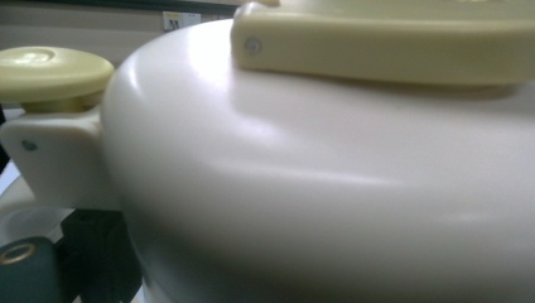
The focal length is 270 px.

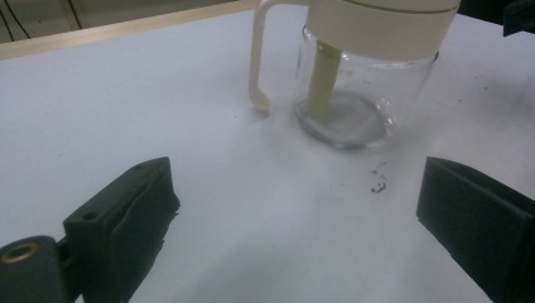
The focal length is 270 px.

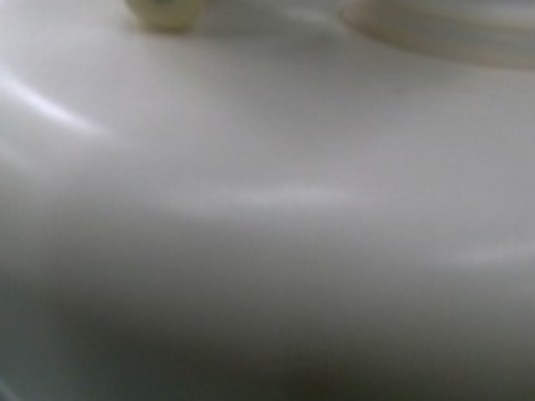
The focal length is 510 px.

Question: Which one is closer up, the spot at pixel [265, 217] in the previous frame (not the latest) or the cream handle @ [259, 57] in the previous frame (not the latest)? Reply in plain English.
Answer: Of the spot at pixel [265, 217] in the previous frame (not the latest) and the cream handle @ [259, 57] in the previous frame (not the latest), the shallower in depth is the spot at pixel [265, 217] in the previous frame (not the latest).

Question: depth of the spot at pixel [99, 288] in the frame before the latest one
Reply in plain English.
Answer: The spot at pixel [99, 288] in the frame before the latest one has a depth from the camera of 6.1 cm.

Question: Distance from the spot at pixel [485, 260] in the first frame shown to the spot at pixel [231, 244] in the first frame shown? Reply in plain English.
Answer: The distance of the spot at pixel [231, 244] in the first frame shown from the spot at pixel [485, 260] in the first frame shown is about 3.8 cm.

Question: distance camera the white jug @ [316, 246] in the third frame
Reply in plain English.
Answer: Relative to the camera, the white jug @ [316, 246] in the third frame sits at a depth of 4.7 cm.

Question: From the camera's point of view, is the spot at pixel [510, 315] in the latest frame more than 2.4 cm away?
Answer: Yes.

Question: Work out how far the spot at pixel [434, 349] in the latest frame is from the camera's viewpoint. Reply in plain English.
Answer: The range from the camera to the spot at pixel [434, 349] in the latest frame is 4.7 cm.

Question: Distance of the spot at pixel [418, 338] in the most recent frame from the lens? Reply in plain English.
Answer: The spot at pixel [418, 338] in the most recent frame is at a depth of 4.7 cm.

